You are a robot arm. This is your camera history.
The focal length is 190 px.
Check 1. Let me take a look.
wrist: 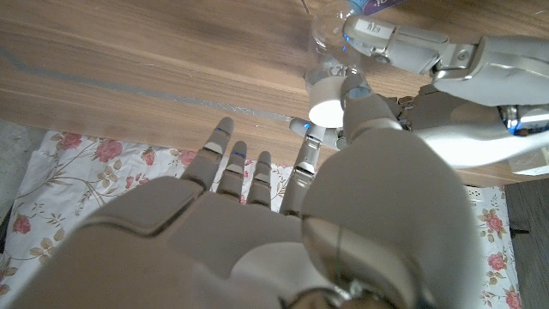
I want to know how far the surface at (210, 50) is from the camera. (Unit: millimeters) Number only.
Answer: 237
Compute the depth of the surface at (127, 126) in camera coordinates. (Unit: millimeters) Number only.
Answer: 442
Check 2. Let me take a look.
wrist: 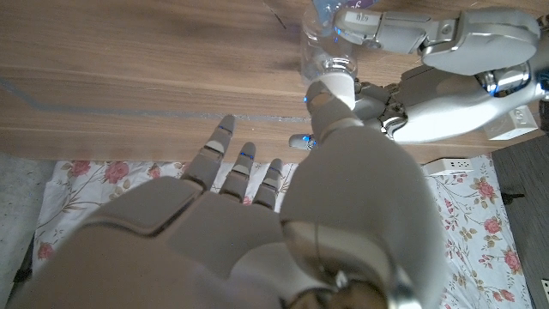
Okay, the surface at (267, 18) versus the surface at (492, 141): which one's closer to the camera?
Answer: surface at (267, 18)
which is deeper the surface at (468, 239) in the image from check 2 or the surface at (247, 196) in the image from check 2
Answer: surface at (468, 239) in the image from check 2
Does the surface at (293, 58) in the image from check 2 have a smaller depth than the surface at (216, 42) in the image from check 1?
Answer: no
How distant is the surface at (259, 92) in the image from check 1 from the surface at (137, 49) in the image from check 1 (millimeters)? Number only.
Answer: 164
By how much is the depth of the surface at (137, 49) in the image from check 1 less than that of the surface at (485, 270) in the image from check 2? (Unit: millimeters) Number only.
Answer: 474
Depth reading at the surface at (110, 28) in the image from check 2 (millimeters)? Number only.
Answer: 213
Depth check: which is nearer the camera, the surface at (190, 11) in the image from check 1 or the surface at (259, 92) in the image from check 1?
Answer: surface at (190, 11) in the image from check 1
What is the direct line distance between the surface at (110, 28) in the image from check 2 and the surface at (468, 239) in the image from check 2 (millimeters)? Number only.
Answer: 1148
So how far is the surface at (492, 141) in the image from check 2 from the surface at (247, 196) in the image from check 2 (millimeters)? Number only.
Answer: 824
